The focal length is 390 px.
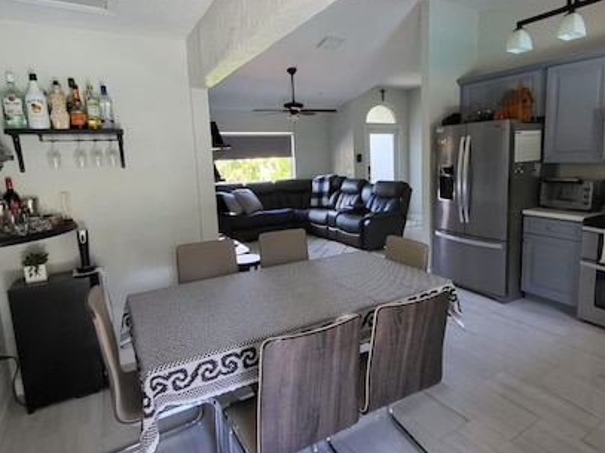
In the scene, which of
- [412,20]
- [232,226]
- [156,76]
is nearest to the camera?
[156,76]

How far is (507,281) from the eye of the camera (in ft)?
11.3

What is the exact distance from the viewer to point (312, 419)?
1.56m

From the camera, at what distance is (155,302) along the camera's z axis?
203cm

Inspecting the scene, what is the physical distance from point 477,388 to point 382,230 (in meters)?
3.30

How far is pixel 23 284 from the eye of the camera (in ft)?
8.12

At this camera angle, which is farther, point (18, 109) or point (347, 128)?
point (347, 128)

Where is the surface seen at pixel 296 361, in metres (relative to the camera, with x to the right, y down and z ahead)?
(-0.01, 0.48, 1.43)

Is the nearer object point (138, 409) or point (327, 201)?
point (138, 409)

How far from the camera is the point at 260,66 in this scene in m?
5.21

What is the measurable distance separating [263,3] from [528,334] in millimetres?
2966

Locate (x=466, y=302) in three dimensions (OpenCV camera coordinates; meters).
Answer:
(1.56, 0.71, 3.62)

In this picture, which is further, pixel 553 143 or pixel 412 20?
pixel 412 20

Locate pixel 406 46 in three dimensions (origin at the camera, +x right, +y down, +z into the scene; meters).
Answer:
(1.35, -2.31, 4.79)

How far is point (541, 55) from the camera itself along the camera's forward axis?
348 cm

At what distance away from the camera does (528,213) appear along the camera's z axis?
10.9 ft

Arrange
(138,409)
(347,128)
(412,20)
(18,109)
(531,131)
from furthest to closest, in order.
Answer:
(347,128) → (412,20) → (531,131) → (18,109) → (138,409)

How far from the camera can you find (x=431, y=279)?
212 cm

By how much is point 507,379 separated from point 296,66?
4516 millimetres

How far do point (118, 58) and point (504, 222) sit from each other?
3.26 m

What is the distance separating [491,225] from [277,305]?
240 centimetres

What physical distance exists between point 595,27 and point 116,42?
12.5 feet

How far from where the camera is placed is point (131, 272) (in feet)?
9.57
